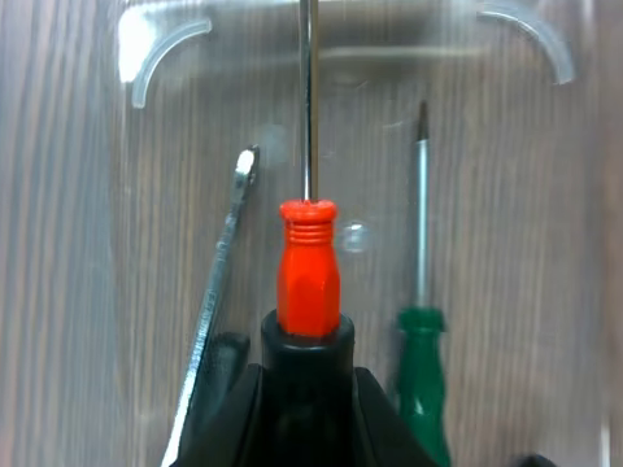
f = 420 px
the point at (225,249) / the green-handled screwdriver @ (419,357) distance - 7 cm.
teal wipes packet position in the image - Not in the image.
the container @ (160,52) distance from viewpoint - 14 cm.
camera-to-point at (438,267) distance - 14 cm.
